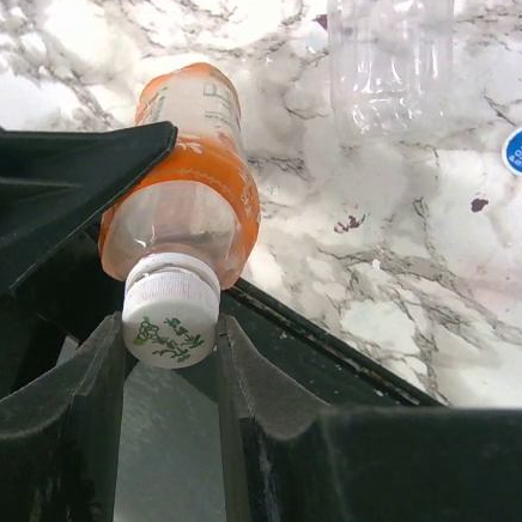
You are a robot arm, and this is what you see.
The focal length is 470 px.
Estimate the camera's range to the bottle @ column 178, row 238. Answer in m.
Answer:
0.157 m from the camera.
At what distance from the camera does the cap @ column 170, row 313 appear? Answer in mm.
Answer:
Roughly 136 mm.
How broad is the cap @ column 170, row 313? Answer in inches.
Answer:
Something like 1.1 in.
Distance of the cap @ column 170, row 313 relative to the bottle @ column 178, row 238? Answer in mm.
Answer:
Approximately 31 mm.
